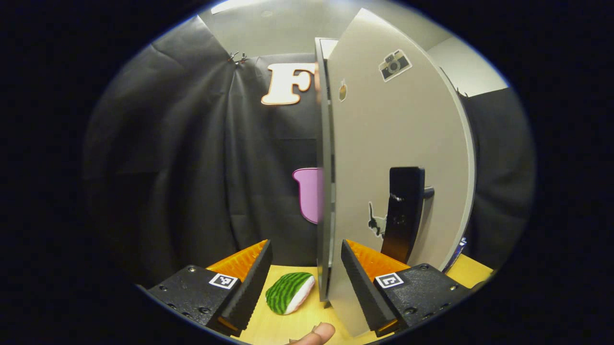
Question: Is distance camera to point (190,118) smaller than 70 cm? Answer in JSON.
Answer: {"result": true}

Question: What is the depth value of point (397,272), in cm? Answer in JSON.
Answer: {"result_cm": 6.4}

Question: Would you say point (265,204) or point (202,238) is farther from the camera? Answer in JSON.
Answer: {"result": "point (265,204)"}

